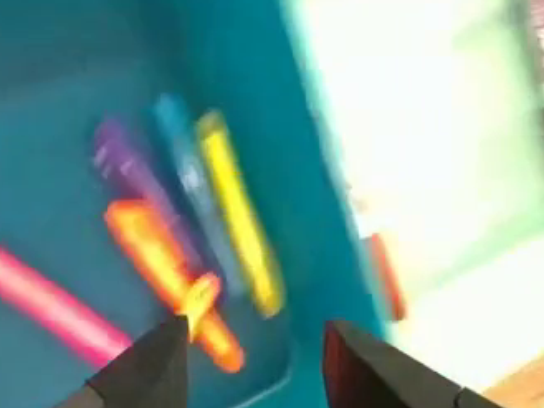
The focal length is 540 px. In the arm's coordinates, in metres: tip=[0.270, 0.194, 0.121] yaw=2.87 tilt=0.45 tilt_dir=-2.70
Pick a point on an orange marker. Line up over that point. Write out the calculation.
Orange marker: pixel (138, 228)
Going straight down, the gripper lands at: (144, 282)
Offset right in the image ≈ -0.004 m
Offset up in the image ≈ 0.023 m
Image right, in the arm's axes = (cos(yaw), sin(yaw)) = (cos(2.87), sin(2.87)) = (-0.963, 0.268)
Image up, in the arm's axes = (-sin(yaw), cos(yaw)) = (-0.268, -0.963)
Move = offset right · image right + offset up · image up = -0.004 · (-0.963, 0.268) + 0.023 · (-0.268, -0.963) = (-0.002, -0.023) m
Goal = tip + move = (0.270, 0.194) + (-0.002, -0.023) = (0.268, 0.171) m
Distance to move = √((-0.002)² + (-0.023)²) = 0.023 m
Lined up already (within 0.02 m)? 0.023 ≥ 0.02, so no
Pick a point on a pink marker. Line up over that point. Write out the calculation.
Pink marker: pixel (98, 341)
Going straight down, the gripper lands at: (144, 282)
Offset right in the image ≈ -0.020 m
Offset up in the image ≈ -0.021 m
Image right, in the arm's axes = (cos(yaw), sin(yaw)) = (cos(2.87), sin(2.87)) = (-0.963, 0.268)
Image up, in the arm's axes = (-sin(yaw), cos(yaw)) = (-0.268, -0.963)
Move = offset right · image right + offset up · image up = -0.020 · (-0.963, 0.268) + (-0.021) · (-0.268, -0.963) = (0.025, 0.015) m
Goal = tip + move = (0.270, 0.194) + (0.025, 0.015) = (0.295, 0.209) m
Distance to move = √(0.025² + 0.015²) = 0.029 m
Lined up already (within 0.02 m)? 0.029 ≥ 0.02, so no
